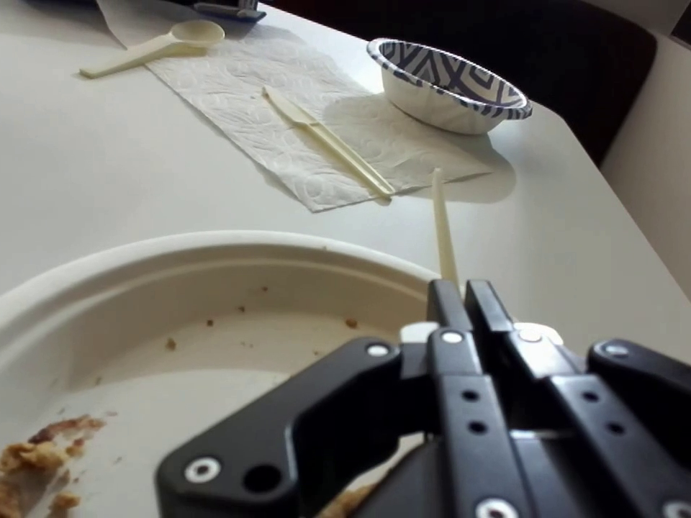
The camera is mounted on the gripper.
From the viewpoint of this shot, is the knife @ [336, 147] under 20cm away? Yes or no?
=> No.
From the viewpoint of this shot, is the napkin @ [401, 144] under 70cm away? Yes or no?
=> Yes.
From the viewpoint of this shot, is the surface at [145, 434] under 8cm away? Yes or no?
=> No.
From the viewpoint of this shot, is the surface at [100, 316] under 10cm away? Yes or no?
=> No.
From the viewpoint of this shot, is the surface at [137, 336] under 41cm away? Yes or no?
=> Yes.
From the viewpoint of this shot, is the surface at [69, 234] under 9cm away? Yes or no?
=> No.
